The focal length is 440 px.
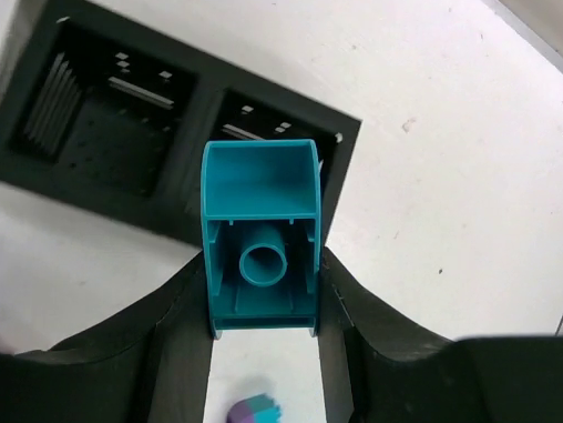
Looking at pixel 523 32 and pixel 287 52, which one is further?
pixel 523 32

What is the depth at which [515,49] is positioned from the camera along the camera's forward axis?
484mm

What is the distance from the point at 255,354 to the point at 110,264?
0.142m

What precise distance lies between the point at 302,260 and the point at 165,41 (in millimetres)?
165

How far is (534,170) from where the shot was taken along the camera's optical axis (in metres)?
0.480

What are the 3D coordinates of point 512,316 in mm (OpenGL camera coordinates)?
(242, -110, -458)

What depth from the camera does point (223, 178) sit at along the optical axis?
0.134 metres

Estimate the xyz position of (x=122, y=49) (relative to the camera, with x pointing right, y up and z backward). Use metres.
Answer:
(-0.089, 0.090, -0.241)

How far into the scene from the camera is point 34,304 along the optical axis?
330 millimetres

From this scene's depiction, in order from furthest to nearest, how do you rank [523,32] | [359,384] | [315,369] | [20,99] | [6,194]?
1. [523,32]
2. [315,369]
3. [6,194]
4. [20,99]
5. [359,384]

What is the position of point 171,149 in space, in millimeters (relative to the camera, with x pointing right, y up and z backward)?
(-60, 34, -239)

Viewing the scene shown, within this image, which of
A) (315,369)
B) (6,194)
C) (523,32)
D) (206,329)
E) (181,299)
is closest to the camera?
(181,299)

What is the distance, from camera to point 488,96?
467mm

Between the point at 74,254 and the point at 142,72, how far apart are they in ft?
0.520

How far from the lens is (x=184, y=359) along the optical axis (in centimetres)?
9.9

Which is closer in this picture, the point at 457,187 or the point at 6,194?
the point at 6,194

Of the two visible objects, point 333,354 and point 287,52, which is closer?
point 333,354

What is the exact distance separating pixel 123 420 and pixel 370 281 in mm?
366

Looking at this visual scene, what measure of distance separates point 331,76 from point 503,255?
0.852ft

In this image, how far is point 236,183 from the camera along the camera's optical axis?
133 mm

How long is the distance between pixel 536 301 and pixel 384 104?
0.883 feet

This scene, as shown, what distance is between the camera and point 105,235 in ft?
1.140

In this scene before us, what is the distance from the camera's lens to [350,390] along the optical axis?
74mm
